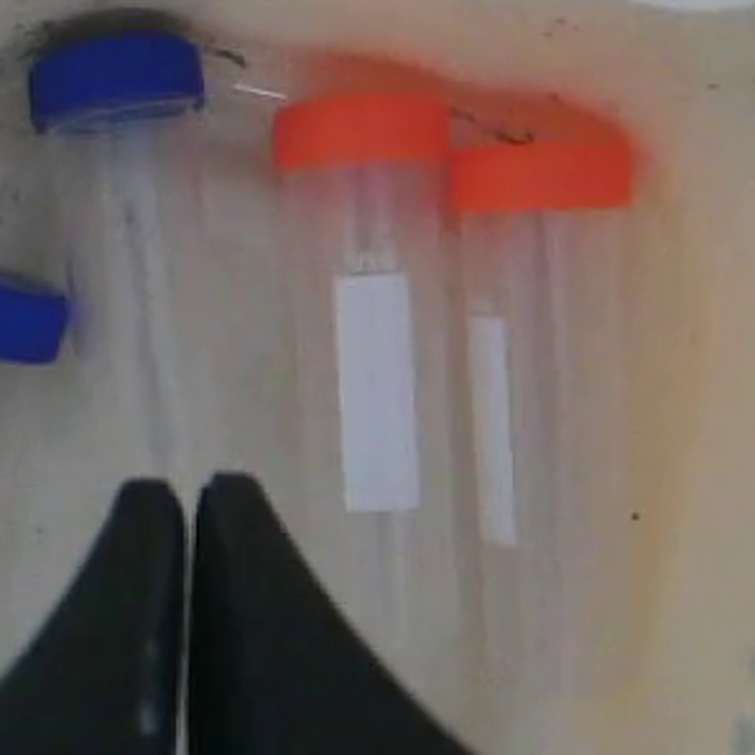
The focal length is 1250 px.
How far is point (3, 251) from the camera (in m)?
0.257
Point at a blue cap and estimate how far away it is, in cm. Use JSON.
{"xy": [116, 77], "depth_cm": 23.0}
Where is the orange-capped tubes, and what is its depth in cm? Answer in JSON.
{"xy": [363, 131], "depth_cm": 24.0}
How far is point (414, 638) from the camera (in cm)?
25.7
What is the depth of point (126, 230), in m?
0.258
